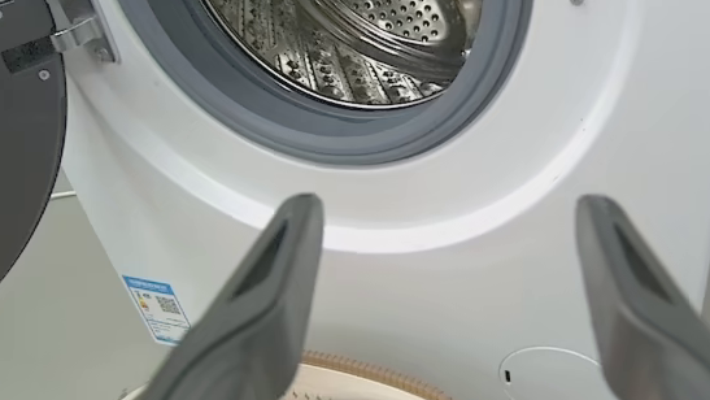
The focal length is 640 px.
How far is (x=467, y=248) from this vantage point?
1.741 ft

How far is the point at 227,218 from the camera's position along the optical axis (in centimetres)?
62.7

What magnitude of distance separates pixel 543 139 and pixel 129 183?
40.7 cm

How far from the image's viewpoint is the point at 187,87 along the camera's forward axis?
577 mm

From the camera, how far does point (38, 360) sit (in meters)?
0.906

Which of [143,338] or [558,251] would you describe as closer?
[558,251]

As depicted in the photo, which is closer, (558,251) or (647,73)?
(647,73)

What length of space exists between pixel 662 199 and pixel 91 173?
53.2 cm

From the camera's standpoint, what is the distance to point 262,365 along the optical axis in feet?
0.289

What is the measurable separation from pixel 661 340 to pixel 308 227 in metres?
0.055

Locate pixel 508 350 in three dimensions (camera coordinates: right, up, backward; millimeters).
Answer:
(142, -140, -591)

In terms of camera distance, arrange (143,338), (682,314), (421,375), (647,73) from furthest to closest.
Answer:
(143,338) > (421,375) > (647,73) > (682,314)

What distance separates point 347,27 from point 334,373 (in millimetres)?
484

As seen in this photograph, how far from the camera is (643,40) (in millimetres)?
369

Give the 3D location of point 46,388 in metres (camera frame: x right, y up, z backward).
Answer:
(-0.387, -0.237, -0.862)

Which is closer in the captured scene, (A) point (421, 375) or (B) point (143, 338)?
(A) point (421, 375)

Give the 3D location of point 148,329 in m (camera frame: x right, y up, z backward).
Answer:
(-0.252, -0.158, -0.828)

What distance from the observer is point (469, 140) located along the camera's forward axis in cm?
48.9

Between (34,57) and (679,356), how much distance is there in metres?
0.561

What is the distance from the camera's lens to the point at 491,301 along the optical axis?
55.8cm

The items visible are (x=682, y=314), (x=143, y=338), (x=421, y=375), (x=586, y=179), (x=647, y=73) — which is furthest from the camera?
(x=143, y=338)

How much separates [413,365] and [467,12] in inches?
17.35

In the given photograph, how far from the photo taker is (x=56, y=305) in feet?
3.276
